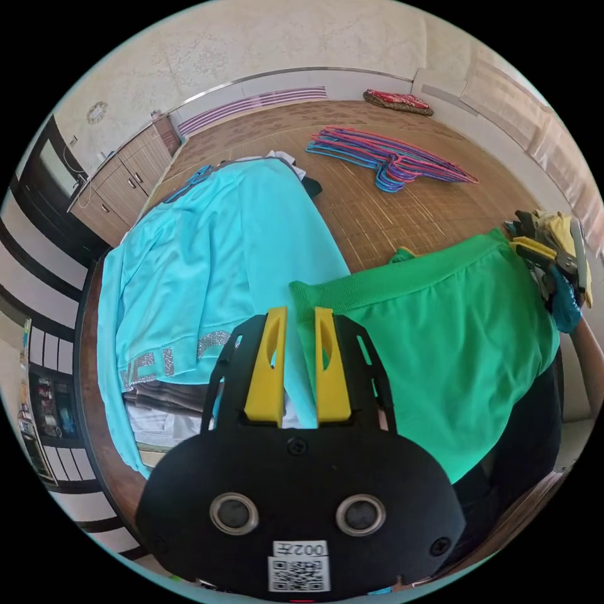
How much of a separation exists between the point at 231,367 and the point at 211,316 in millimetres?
188

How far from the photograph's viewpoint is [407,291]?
211 mm

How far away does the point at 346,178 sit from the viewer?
353mm

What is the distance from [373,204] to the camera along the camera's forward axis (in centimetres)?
31.1

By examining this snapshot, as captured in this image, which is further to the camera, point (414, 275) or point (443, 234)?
point (443, 234)

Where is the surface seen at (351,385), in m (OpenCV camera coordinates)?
(0.020, 0.034, 0.071)

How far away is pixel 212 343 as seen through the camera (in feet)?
0.723

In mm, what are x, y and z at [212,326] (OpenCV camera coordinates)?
(-130, 26, 230)

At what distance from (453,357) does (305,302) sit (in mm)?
202

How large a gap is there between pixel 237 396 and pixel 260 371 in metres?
0.016

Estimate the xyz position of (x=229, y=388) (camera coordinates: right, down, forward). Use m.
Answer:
(-0.033, 0.035, 0.068)

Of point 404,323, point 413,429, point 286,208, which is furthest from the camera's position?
point 286,208

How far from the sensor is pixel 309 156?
0.414 metres

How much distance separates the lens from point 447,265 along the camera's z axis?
229mm

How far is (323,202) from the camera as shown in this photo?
0.323m

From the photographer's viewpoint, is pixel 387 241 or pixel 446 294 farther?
pixel 387 241

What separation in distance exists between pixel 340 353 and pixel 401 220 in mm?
329

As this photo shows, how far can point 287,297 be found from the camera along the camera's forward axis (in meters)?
0.212

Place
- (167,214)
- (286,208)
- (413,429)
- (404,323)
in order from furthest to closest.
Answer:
(167,214) > (286,208) > (404,323) > (413,429)

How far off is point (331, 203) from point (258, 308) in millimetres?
261

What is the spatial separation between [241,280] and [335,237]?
0.557 ft

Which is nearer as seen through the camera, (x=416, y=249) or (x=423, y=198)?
(x=416, y=249)

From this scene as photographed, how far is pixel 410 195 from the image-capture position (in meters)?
0.319
